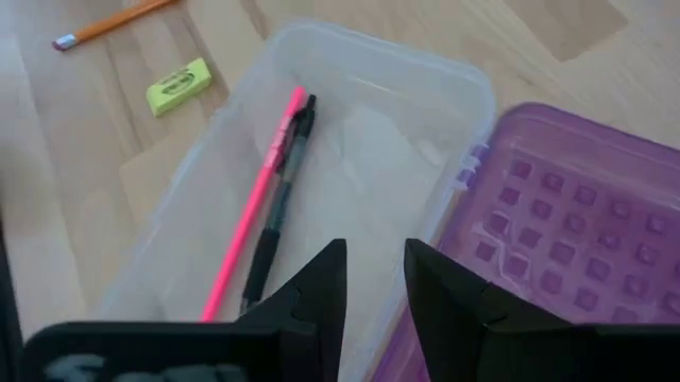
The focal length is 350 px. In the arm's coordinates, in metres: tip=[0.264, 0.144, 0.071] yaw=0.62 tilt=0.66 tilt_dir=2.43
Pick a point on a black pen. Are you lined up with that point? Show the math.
Black pen: at (268, 243)
Where the gripper would land if it went straight down: (388, 266)
Gap right in the picture ≈ -0.065 m
Gap up in the picture ≈ 0.013 m
Picture right, in the arm's axes = (cos(yaw), sin(yaw)) = (cos(0.62), sin(0.62)) = (0.814, 0.581)
Picture up, in the arm's axes = (-sin(yaw), cos(yaw)) = (-0.581, 0.814)
Move = gap right × picture right + gap up × picture up = -0.065 × (0.814, 0.581) + 0.013 × (-0.581, 0.814) = (-0.060, -0.027) m
Goal = tip + move = (0.264, 0.144) + (-0.060, -0.027) = (0.204, 0.117) m
Distance to move = √((-0.060)² + (-0.027)²) = 0.066 m
Lined up (within 0.02 m)? 0.066 ≥ 0.02, so no
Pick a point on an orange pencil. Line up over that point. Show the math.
Orange pencil: at (69, 40)
Where the gripper would land if it went straight down: (388, 266)
Gap right in the picture ≈ -0.242 m
Gap up in the picture ≈ 0.178 m
Picture right, in the arm's axes = (cos(yaw), sin(yaw)) = (cos(0.62), sin(0.62)) = (0.814, 0.581)
Picture up, in the arm's axes = (-sin(yaw), cos(yaw)) = (-0.581, 0.814)
Move = gap right × picture right + gap up × picture up = -0.242 × (0.814, 0.581) + 0.178 × (-0.581, 0.814) = (-0.300, 0.004) m
Goal = tip + move = (0.264, 0.144) + (-0.300, 0.004) = (-0.036, 0.148) m
Distance to move = √((-0.300)² + 0.004²) = 0.300 m
Lined up before moving (within 0.02 m)? 0.300 ≥ 0.02, so no
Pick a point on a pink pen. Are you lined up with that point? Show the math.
Pink pen: at (272, 158)
Where the gripper would land if it went straight down: (388, 266)
Gap right in the picture ≈ -0.068 m
Gap up in the picture ≈ 0.065 m
Picture right, in the arm's axes = (cos(yaw), sin(yaw)) = (cos(0.62), sin(0.62)) = (0.814, 0.581)
Picture up, in the arm's axes = (-sin(yaw), cos(yaw)) = (-0.581, 0.814)
Move = gap right × picture right + gap up × picture up = -0.068 × (0.814, 0.581) + 0.065 × (-0.581, 0.814) = (-0.093, 0.013) m
Goal = tip + move = (0.264, 0.144) + (-0.093, 0.013) = (0.171, 0.157) m
Distance to move = √((-0.093)² + 0.013²) = 0.094 m
Lined up (within 0.02 m)? 0.094 ≥ 0.02, so no
